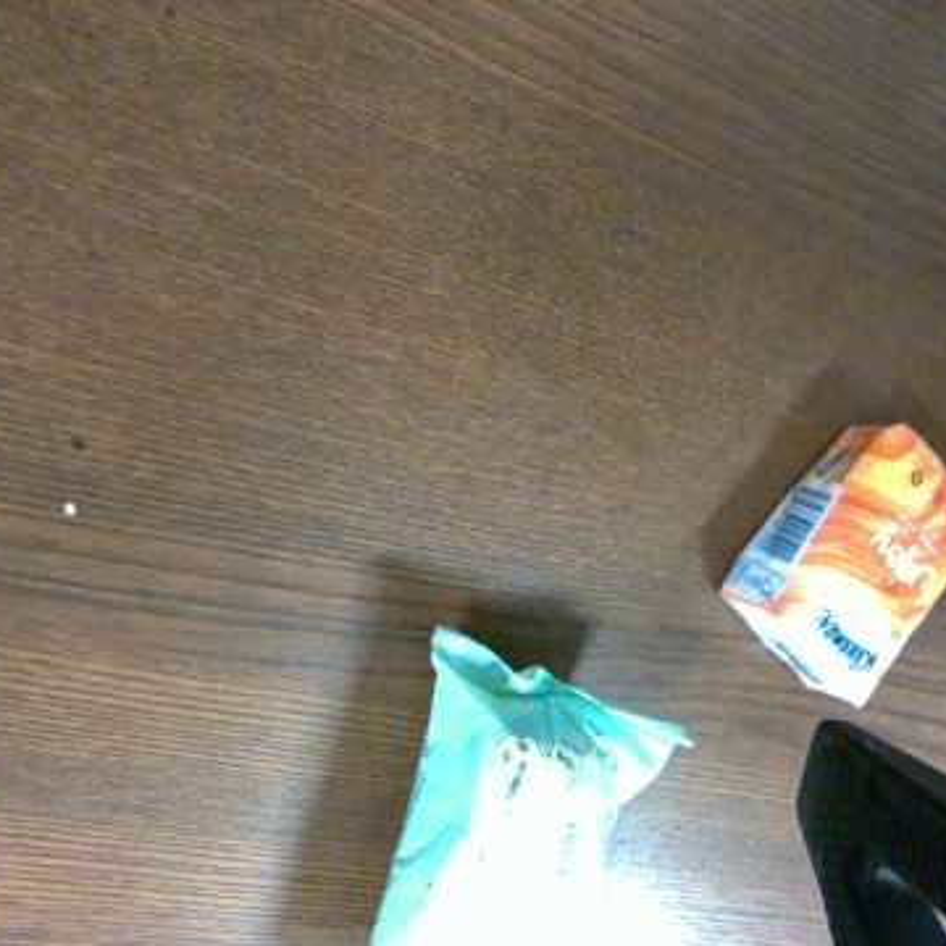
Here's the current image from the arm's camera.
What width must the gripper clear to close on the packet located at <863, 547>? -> 2.2in wide.
